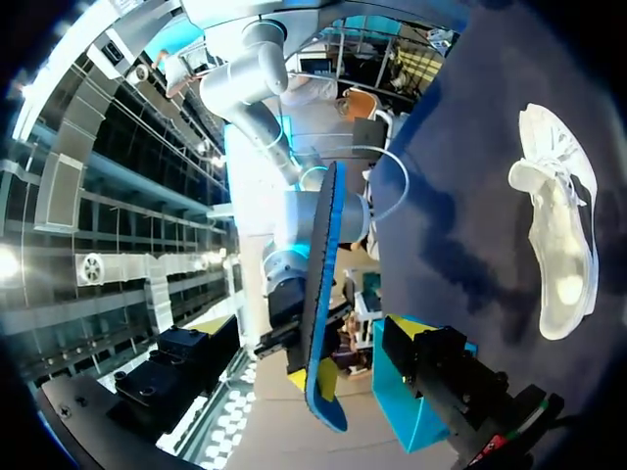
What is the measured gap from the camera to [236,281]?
239.73 inches

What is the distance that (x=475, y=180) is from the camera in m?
0.311

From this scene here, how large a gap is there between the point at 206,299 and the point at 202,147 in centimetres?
466.1

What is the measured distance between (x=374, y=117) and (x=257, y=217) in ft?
4.831

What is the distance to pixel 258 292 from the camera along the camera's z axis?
2.394 m

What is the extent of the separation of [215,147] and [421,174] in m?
7.020

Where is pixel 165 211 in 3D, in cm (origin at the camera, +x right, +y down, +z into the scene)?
(-375.2, -75.0, 432.7)

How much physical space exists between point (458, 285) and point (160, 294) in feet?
14.869

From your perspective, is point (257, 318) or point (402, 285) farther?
point (257, 318)

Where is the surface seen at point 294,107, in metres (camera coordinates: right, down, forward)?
(-0.184, -1.445, 1.916)

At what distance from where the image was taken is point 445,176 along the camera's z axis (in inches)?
16.39

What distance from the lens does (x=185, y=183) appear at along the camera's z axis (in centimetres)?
510.2

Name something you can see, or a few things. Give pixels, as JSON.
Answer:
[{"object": "black foam insole", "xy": [321, 294]}]

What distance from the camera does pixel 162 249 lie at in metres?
4.171

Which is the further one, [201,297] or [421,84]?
[201,297]

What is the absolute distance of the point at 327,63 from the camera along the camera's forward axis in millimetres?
1654

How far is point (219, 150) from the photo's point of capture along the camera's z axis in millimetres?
6065

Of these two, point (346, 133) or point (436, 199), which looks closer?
point (436, 199)
